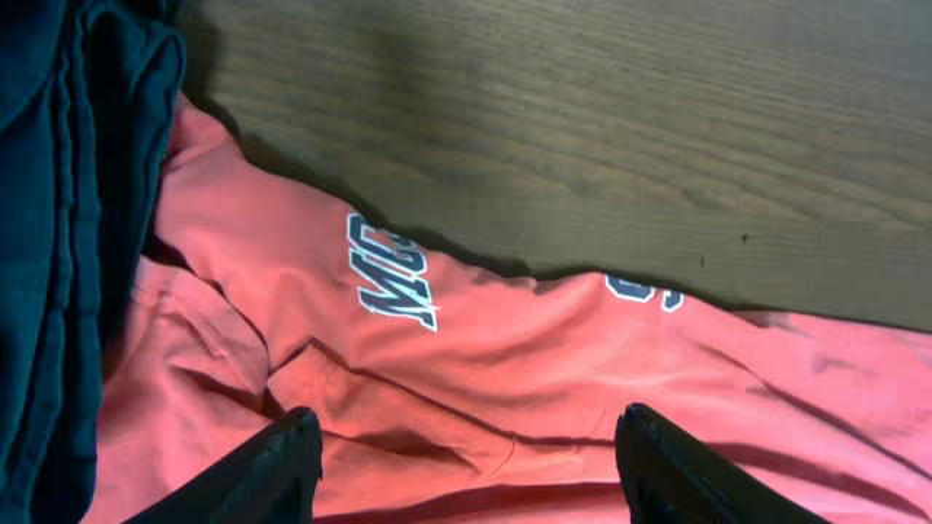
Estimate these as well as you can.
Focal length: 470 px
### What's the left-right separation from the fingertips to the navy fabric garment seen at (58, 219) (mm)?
left: 139

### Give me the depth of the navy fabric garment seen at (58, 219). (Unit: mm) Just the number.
159

